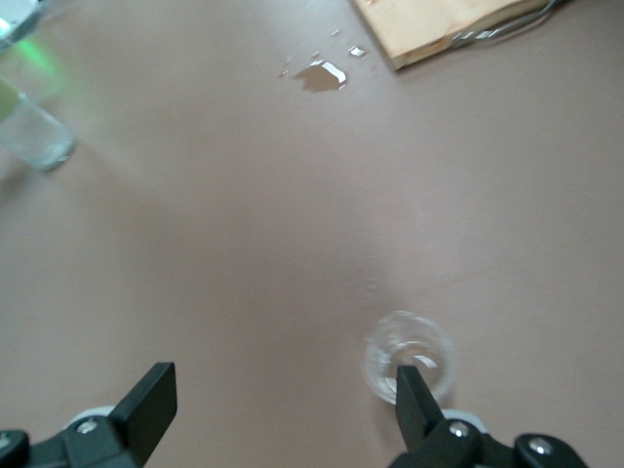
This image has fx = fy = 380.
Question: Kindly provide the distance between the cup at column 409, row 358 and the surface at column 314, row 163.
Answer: 20.7 cm

